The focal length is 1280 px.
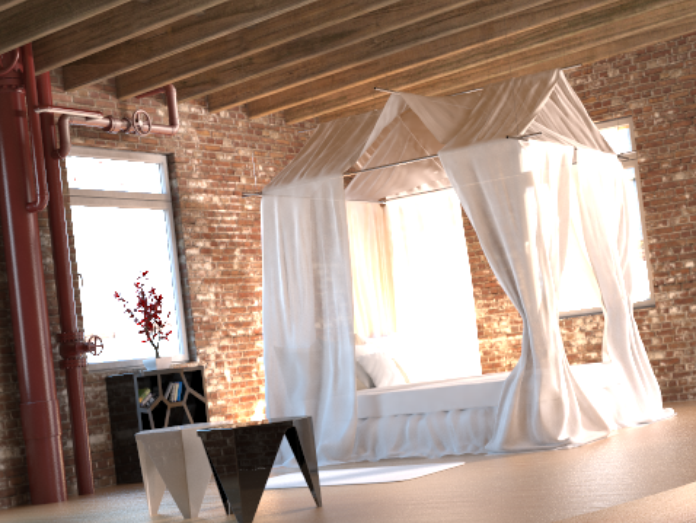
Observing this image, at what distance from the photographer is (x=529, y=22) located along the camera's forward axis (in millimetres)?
10503

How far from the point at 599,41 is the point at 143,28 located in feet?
14.6

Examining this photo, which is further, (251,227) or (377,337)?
(251,227)

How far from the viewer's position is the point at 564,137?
954 cm

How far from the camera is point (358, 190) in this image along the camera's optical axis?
35.7ft

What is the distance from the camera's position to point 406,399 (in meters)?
9.19

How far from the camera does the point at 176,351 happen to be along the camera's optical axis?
10917mm

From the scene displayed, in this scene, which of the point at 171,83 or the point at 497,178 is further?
the point at 171,83

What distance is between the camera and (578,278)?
12308mm

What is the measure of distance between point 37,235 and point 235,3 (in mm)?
2166

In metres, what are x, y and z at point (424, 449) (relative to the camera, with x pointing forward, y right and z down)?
(8.98, 0.55, 1.32)

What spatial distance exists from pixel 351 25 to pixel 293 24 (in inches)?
23.9

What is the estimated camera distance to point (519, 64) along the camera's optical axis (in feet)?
38.9

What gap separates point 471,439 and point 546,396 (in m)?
0.65

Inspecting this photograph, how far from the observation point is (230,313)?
451 inches

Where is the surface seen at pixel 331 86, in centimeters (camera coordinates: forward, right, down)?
(1157, -15, -156)

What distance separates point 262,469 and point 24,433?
3211 millimetres

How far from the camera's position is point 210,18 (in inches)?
367

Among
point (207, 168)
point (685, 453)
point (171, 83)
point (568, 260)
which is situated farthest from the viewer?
point (568, 260)

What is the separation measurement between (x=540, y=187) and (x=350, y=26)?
2.19 metres

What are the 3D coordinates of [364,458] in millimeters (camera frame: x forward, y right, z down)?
(9234, 130, 1422)

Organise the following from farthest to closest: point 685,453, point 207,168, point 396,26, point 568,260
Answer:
point 568,260 > point 207,168 > point 396,26 > point 685,453

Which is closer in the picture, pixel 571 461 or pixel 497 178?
pixel 571 461
